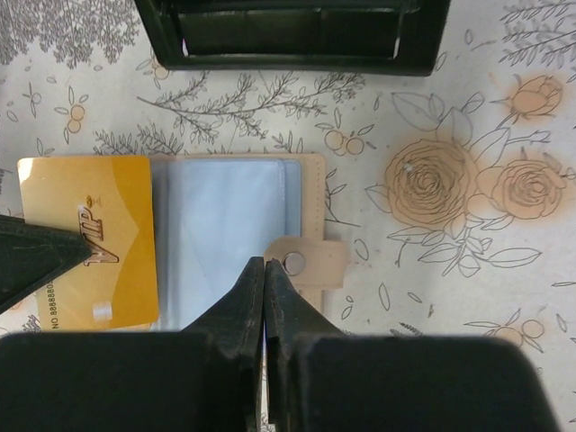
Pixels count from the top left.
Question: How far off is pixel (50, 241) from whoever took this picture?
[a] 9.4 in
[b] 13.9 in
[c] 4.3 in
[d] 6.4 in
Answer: [d] 6.4 in

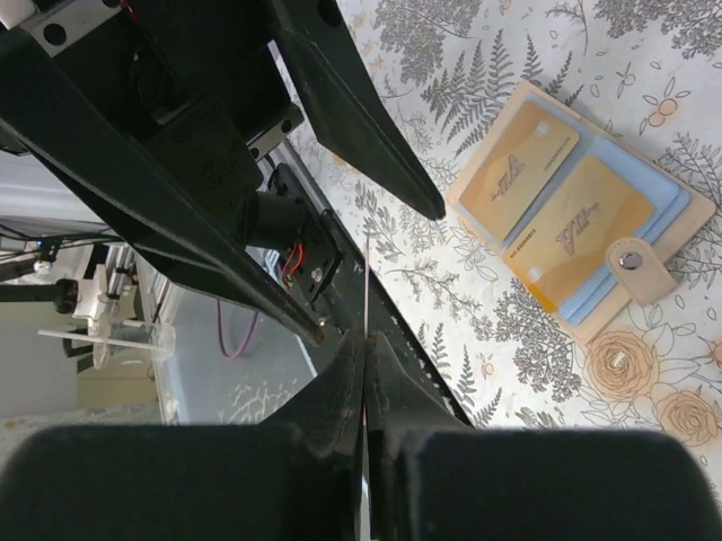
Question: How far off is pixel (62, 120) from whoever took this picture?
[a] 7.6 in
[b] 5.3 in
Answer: [b] 5.3 in

